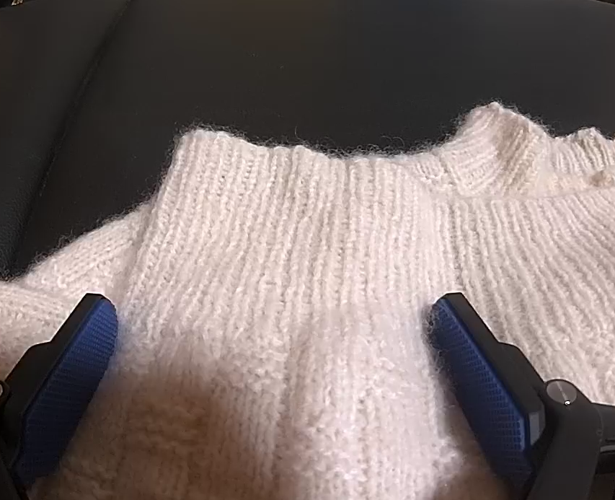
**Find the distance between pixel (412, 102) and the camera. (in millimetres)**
Estimated at 224mm.

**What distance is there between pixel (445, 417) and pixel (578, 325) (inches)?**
Around 2.0in.

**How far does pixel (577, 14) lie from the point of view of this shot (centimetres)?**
33.7cm from the camera.

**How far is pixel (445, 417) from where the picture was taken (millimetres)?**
The depth is 95mm.

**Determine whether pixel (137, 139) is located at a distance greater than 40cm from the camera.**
no

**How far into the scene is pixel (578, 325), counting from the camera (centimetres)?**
Roughly 11.2cm.

